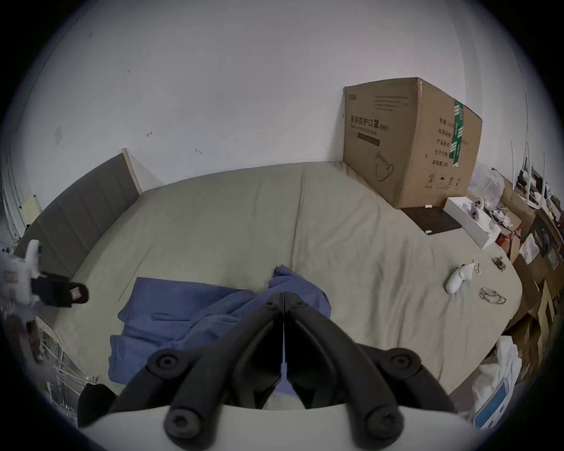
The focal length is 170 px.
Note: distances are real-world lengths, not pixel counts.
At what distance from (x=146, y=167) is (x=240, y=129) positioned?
0.748m

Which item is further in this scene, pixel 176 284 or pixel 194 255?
pixel 194 255

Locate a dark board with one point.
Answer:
(433,220)

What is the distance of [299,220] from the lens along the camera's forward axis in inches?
20.47

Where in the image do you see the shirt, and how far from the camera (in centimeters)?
[182, 302], 30.4 centimeters

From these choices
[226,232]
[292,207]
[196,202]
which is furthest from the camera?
[196,202]

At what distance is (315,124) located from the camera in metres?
0.875

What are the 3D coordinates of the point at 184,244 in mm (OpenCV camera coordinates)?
(-308, 58, 469)

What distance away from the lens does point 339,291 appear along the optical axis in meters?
0.319

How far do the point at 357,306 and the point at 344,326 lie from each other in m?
0.051

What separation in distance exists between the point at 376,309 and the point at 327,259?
0.544 feet

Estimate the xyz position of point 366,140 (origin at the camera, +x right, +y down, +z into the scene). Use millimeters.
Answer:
(412, -417, 680)

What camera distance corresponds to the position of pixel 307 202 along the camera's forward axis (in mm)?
603

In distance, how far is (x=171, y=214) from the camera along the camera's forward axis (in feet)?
2.057

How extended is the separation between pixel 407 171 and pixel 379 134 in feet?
0.742

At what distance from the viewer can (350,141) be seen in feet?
2.821

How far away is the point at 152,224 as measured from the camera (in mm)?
579

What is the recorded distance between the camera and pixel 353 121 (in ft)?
2.485
